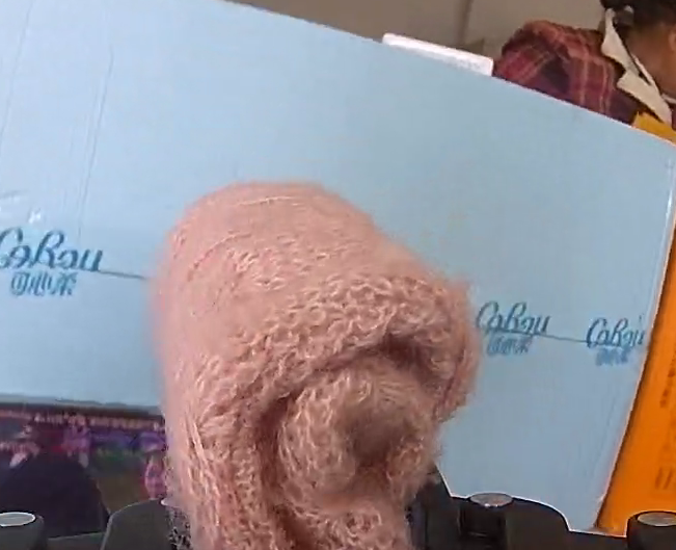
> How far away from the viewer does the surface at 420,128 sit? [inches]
The depth of the surface at 420,128 is 16 inches.
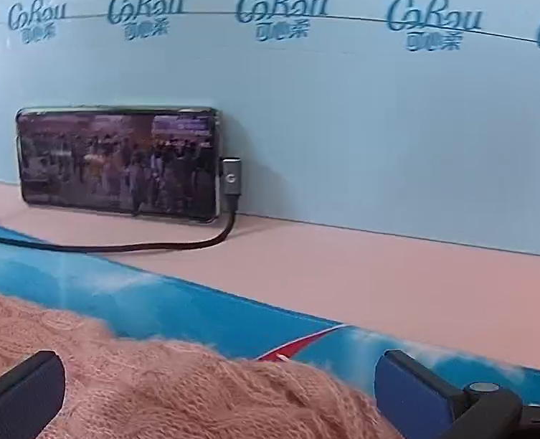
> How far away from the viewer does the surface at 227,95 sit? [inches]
The depth of the surface at 227,95 is 13 inches.
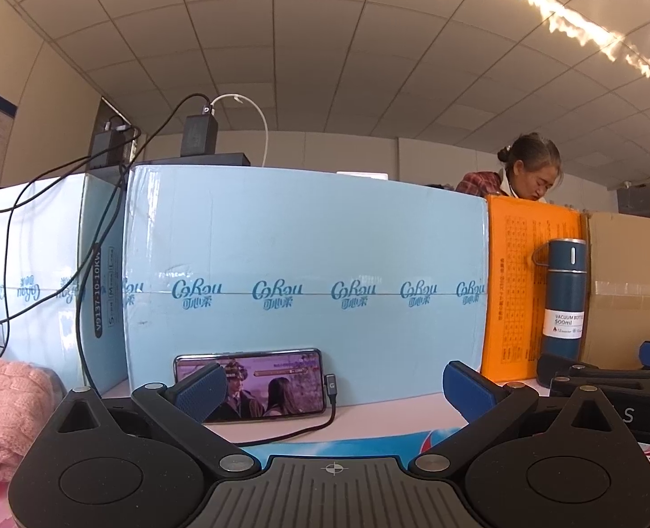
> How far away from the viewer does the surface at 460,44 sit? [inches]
The depth of the surface at 460,44 is 79 inches.
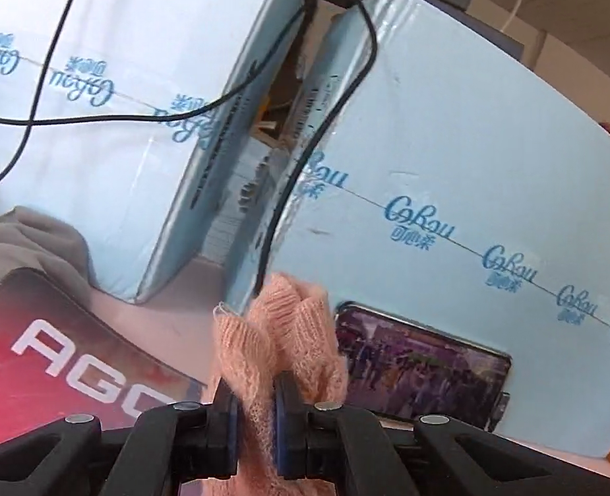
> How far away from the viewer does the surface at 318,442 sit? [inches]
The depth of the surface at 318,442 is 4 inches.
